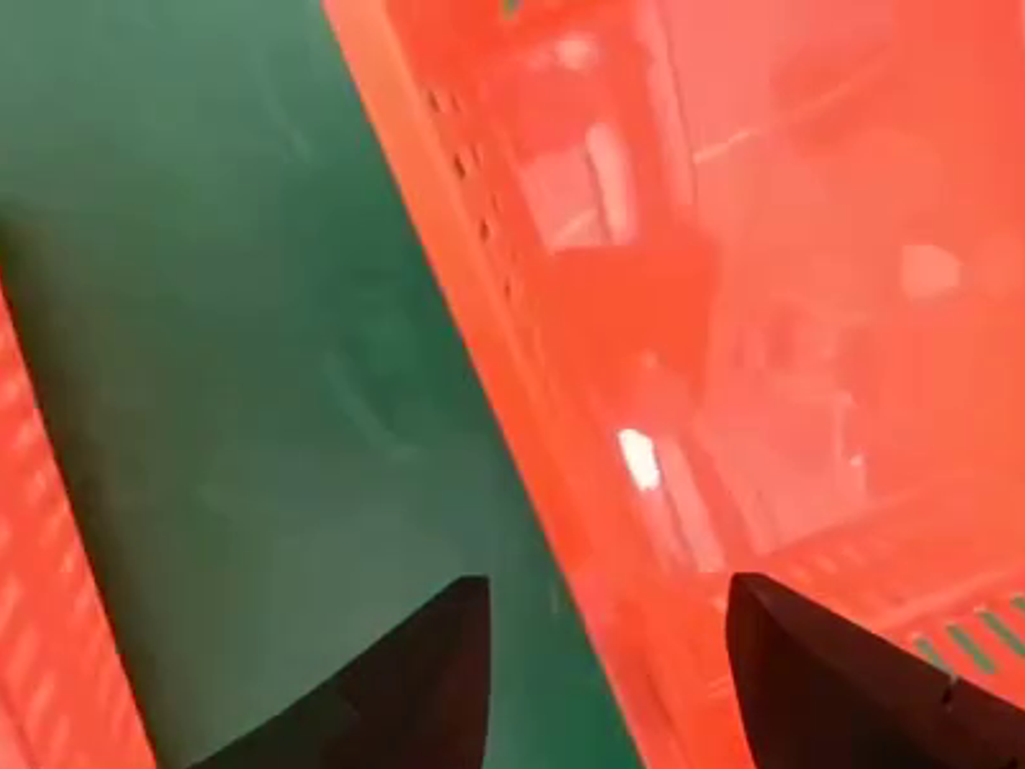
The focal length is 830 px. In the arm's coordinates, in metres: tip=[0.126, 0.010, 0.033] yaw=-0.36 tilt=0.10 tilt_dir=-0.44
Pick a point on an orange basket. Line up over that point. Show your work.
Orange basket: pixel (860, 333)
Spot straight below the gripper: (606, 606)
Error right in the image ≈ 0.051 m
Error up in the image ≈ 0.028 m
Image right, in the arm's axes = (cos(yaw), sin(yaw)) = (cos(-0.36), sin(-0.36)) = (0.936, -0.352)
Image up, in the arm's axes = (-sin(yaw), cos(yaw)) = (0.352, 0.936)
Move = error right × image right + error up × image up = 0.051 × (0.936, -0.352) + 0.028 × (0.352, 0.936) = (0.058, 0.008) m
Target = tip + move = (0.126, 0.010) + (0.058, 0.008) = (0.184, 0.018) m
Length of the move = √(0.058² + 0.008²) = 0.059 m
Lined up to begin with (within 0.02 m)? 0.059 ≥ 0.02, so no
